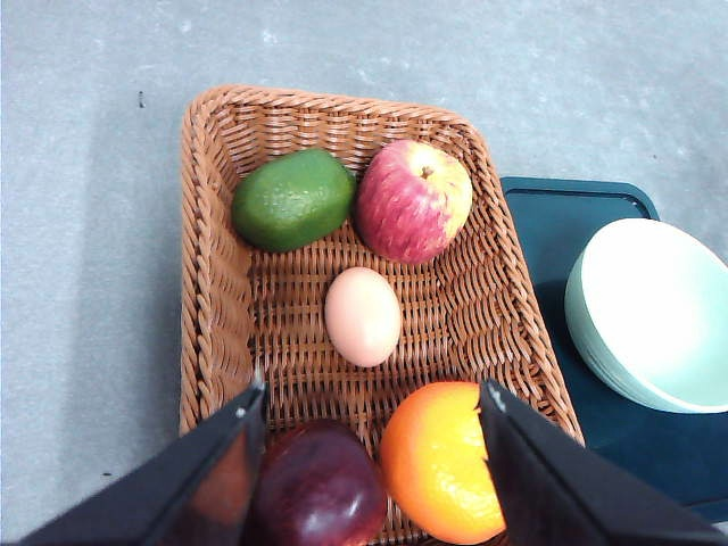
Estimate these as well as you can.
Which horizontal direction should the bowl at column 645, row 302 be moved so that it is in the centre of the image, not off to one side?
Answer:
Left.
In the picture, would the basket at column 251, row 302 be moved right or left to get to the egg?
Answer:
Right.
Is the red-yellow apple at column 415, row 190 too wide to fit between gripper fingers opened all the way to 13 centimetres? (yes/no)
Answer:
No.
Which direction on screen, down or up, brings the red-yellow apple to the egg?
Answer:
Down.
